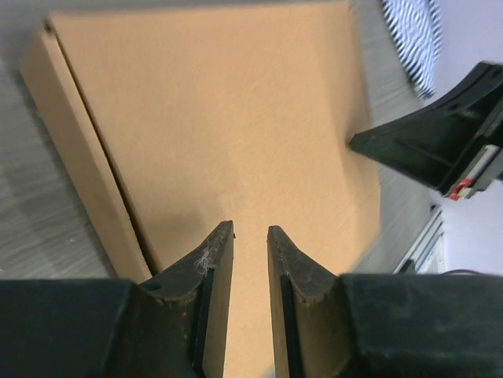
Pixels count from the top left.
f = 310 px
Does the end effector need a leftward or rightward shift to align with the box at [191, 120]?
Left.
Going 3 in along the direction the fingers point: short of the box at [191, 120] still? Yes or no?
No.
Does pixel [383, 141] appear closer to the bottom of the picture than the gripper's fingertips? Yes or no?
No.
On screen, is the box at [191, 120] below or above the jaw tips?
Above.
